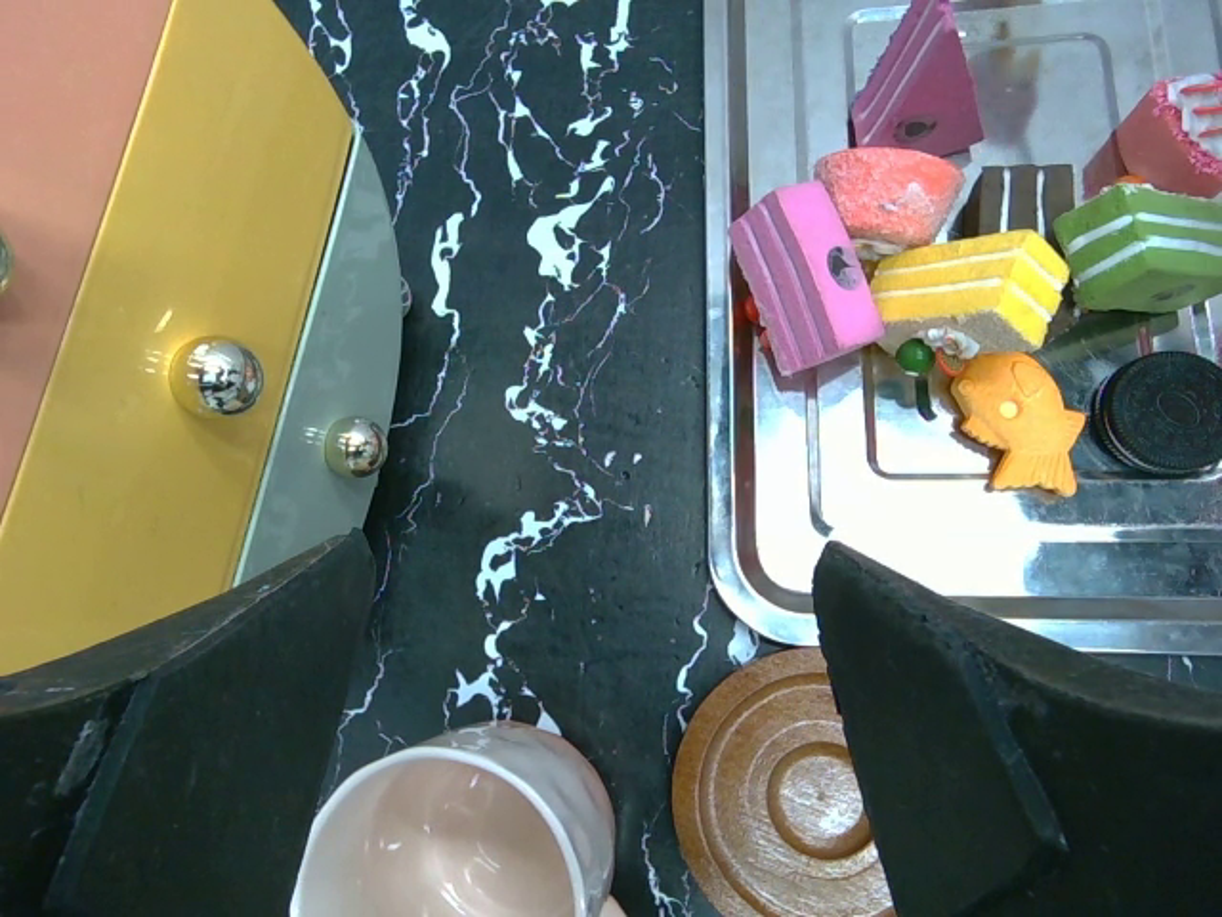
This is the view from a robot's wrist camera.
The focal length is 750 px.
Suppose I mirror this picture across its horizontal axis. Would the silver steel tray @ (825, 457) then appear on the right or left?
A: left B: right
B
Leave the rightmost of the two items and take the other. Which one gets taken, the pink cup or the pink sweet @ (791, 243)?
A: the pink sweet B: the pink cup
B
Would a person facing the camera see the pink cup to the left of the pink sweet?
A: no B: yes
A
Relative to the silver steel tray @ (825, 457), is steering to the right a move toward or away from it?
A: toward B: away from
A
